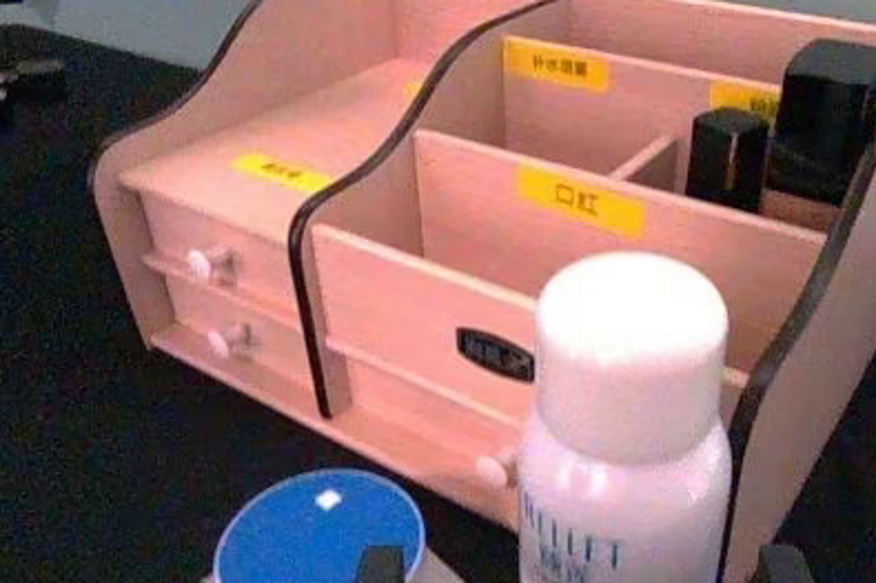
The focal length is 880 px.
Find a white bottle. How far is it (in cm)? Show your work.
Position in the image: (626, 464)
Edges: (523, 498), (727, 505)
Size in the image = √((727 - 523)² + (505 - 498)²) = 204 px
Real size ≈ 4.0 cm
Depth = focal length × real size / size in the image = 880 × 4.0 / 204 = 17.3 cm
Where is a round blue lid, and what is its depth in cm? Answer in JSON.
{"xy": [287, 553], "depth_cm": 22.6}
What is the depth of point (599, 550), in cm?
16.6
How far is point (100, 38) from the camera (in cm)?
77.2
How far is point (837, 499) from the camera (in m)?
0.311
